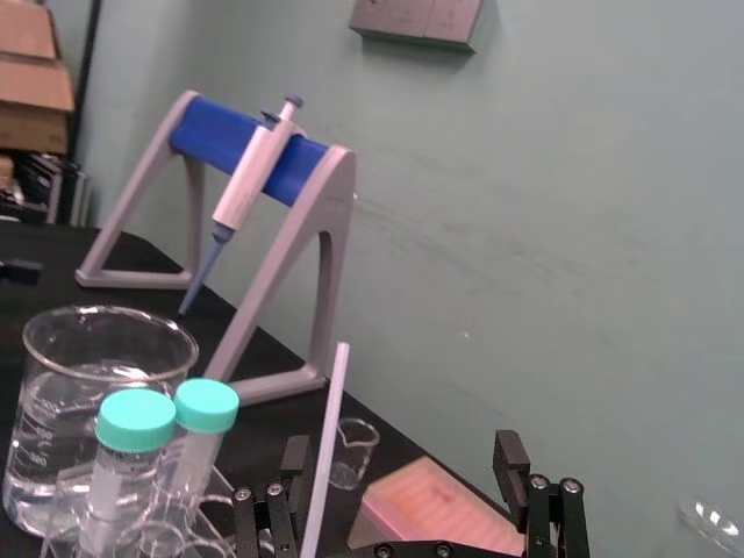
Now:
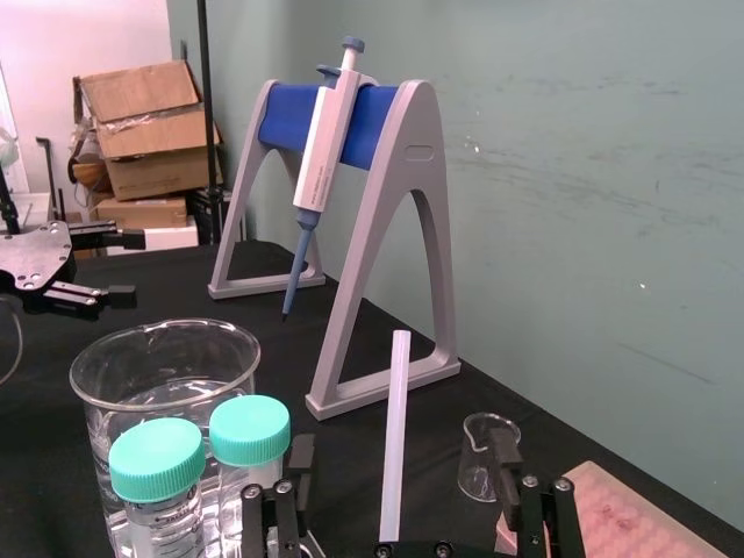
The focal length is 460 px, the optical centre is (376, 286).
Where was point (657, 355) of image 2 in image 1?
[468, 390]
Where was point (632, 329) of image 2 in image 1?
[454, 368]
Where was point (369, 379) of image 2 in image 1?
[249, 383]
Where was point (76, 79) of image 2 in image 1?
out of view
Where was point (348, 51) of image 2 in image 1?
[288, 104]
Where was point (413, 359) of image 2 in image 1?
[283, 371]
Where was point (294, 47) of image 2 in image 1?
[190, 45]
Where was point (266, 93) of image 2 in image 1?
[186, 102]
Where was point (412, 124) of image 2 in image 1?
[334, 181]
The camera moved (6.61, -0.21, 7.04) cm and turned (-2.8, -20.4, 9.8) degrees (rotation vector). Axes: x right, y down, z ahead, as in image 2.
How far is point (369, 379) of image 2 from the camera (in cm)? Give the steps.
In image 1: (249, 383)
Lens distortion: small
Without the rotation = (249, 383) rotated by (2.8, 20.4, -9.8) degrees = (431, 363)
Parallax in x = 431 - 369 = 62 px
Pixels from centre = 431 - 376 = 55 px
Depth = (focal length * move right - pixels from centre * move ahead) / parallax = (460 * 6.61 - 55 * 7.04) / 62 = (3040.6 - 387.2) / 62 = 2653.4 / 62 = 42.8 cm
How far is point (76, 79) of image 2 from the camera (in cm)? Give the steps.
In image 1: out of view, so can't triangulate
Depth by eye ~ 159.9 cm
